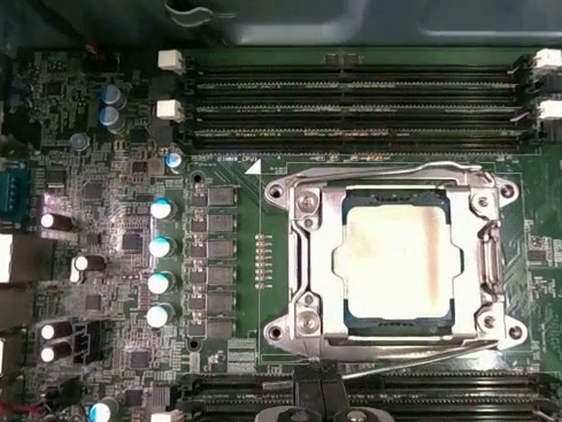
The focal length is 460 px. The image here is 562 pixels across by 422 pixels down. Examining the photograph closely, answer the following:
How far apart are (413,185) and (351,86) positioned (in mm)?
48

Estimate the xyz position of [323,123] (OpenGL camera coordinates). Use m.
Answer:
(0.017, 0.036, -0.186)

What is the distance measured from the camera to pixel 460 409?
17.1 centimetres

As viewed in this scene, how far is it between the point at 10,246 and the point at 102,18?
3.57 inches

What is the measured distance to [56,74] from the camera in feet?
0.64

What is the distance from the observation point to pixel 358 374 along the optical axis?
17.5 cm

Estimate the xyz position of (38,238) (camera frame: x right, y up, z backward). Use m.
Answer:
(-0.093, -0.011, -0.176)

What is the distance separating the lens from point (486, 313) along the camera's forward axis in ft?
0.56

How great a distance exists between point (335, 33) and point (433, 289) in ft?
0.36

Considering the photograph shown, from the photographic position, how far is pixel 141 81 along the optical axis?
0.633 ft

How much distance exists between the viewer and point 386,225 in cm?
17.5

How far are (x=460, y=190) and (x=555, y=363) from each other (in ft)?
0.25

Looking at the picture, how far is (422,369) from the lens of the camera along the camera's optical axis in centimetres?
17.4

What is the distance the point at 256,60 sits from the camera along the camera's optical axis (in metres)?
0.19

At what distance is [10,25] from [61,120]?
0.148 ft

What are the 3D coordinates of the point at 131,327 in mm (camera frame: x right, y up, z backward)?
(-59, -46, -181)

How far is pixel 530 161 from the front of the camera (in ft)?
0.61

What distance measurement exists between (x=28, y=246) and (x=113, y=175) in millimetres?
42
